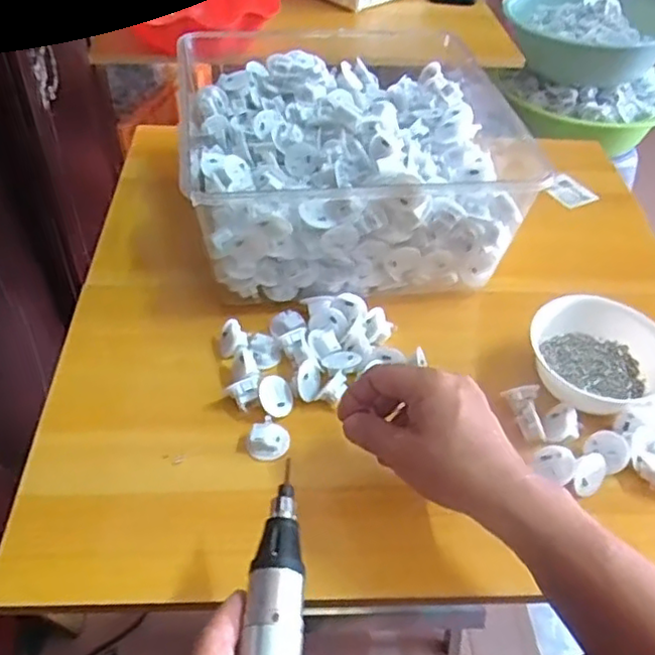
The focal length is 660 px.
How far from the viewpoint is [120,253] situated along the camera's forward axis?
25.31 inches

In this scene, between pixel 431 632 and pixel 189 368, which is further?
pixel 431 632

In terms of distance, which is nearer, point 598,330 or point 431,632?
point 598,330

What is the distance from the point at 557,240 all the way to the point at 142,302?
1.446 ft

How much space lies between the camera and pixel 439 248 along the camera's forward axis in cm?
56.6

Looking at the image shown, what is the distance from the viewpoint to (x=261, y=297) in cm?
58.7

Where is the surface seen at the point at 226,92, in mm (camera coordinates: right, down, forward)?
(-102, -238, 664)

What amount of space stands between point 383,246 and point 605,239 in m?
0.301

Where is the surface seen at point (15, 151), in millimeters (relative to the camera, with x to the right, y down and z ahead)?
(-358, -202, 754)

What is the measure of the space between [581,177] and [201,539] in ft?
1.906

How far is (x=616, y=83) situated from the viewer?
42.07 inches

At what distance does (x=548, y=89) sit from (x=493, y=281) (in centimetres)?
50.6

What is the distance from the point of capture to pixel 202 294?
0.617 meters

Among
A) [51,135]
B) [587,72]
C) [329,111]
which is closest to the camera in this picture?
[329,111]

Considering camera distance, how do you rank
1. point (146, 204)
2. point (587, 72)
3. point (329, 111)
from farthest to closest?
point (587, 72) > point (146, 204) > point (329, 111)

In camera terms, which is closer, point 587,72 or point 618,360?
point 618,360

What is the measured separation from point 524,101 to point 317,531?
833 mm

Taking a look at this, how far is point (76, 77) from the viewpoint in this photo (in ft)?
3.080

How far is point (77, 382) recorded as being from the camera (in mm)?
533

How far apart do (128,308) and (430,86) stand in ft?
1.250

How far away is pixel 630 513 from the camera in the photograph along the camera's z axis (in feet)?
1.632

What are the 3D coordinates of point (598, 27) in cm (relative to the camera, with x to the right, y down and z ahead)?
(42.8, -47.4, 104.0)

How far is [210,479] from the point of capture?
487 mm
